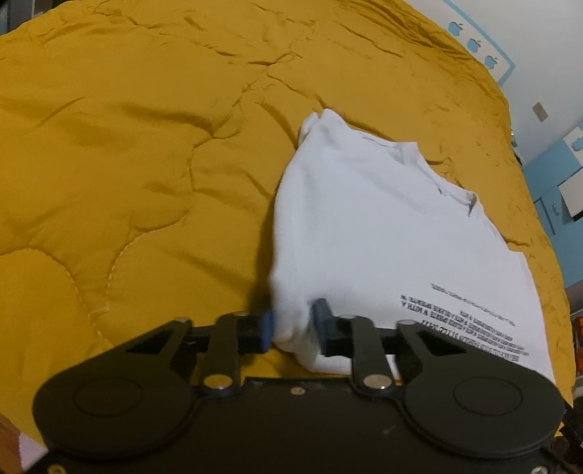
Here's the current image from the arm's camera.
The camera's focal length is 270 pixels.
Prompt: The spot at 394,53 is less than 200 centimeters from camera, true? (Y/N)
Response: Y

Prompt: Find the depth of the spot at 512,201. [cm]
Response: That's 63.5 centimeters.

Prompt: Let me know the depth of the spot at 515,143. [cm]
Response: 129.1 centimeters.

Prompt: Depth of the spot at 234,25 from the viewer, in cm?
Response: Maybe 40.1 centimeters.

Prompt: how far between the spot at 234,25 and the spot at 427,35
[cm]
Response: Best guess: 125.0 centimeters.

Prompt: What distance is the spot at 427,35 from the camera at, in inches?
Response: 40.6 inches from the camera.

